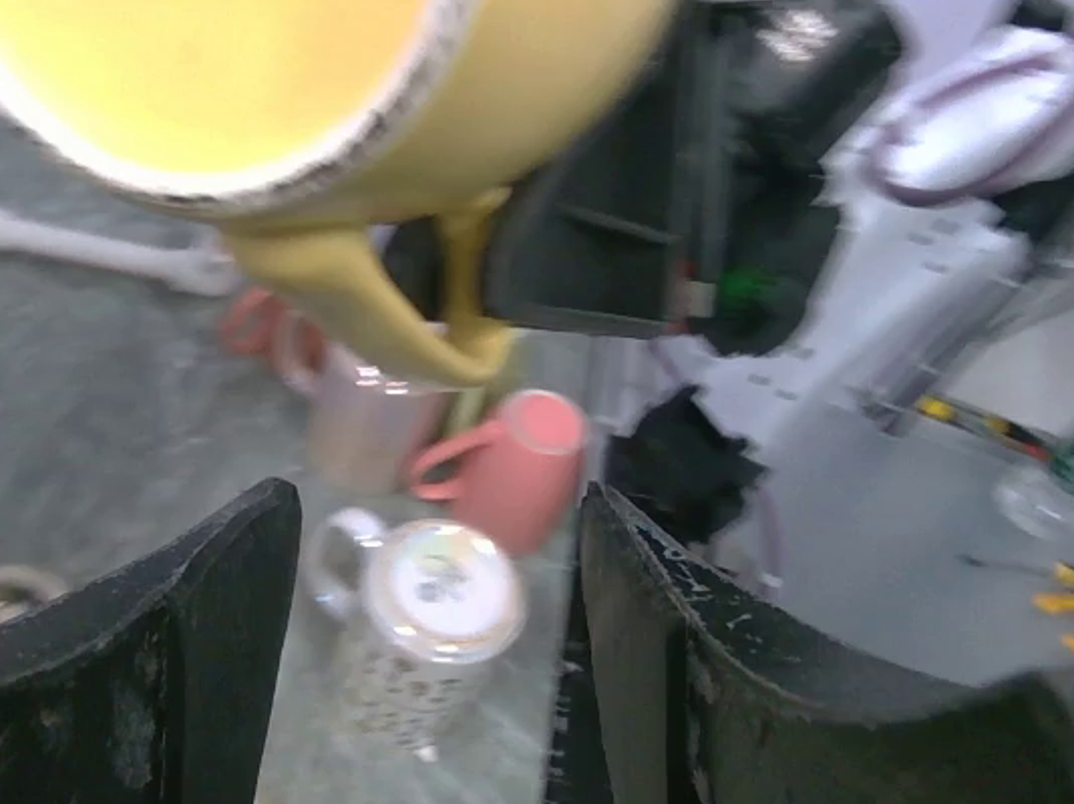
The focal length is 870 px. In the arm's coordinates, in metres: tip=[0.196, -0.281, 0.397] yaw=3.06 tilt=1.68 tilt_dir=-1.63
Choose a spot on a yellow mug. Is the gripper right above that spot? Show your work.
Yellow mug: pixel (133, 39)
Spot straight below the gripper: below the image
Gap right in the image ≈ -0.047 m
Gap up in the image ≈ -0.012 m, after correcting for the viewing angle (in raw pixels, the point is above the landing spot)
Image right, in the arm's axes = (cos(yaw), sin(yaw)) = (cos(3.06), sin(3.06)) = (-0.997, 0.082)
Image up, in the arm's axes = (-sin(yaw), cos(yaw)) = (-0.082, -0.997)
Move = gap right × image right + gap up × image up = -0.047 × (-0.997, 0.082) + (-0.012) × (-0.082, -0.997) = (0.048, 0.008) m
New position = tip + move = (0.196, -0.281) + (0.048, 0.008) = (0.244, -0.273) m
Distance to move = √(0.048² + 0.008²) = 0.049 m
Lined up (within 0.02 m)? 0.049 ≥ 0.02, so no
